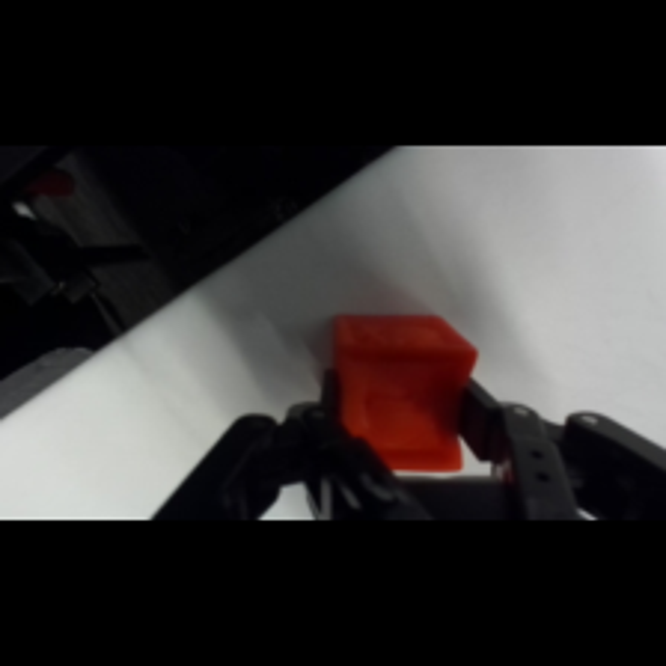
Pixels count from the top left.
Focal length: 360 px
Prompt: The cube at column 399, row 388 is how far from pixel column 456, row 420? In inches, please. Round it. Just the number.
Response: 1

Prompt: Report the depth value at the cube at column 399, row 388. In inches, please. Round it. Just the number.
Response: 6

Prompt: So which is further, pixel column 602, row 254 or pixel column 138, row 500?
Response: pixel column 138, row 500

Prompt: i need the depth for pixel column 456, row 420
In inches, please. Round it. Just the number.
Response: 6

Prompt: How far away does pixel column 295, row 218 sit from the point where this was shot? In inches, please. Round it. Just the number.
Response: 7

Prompt: Checking: how far is pixel column 254, row 474 from my camera right now? In inches, please. Round it. Just the number.
Response: 4

Prompt: Does pixel column 596, row 185 sit beyond the 5 inches mark from the camera?
Response: Yep

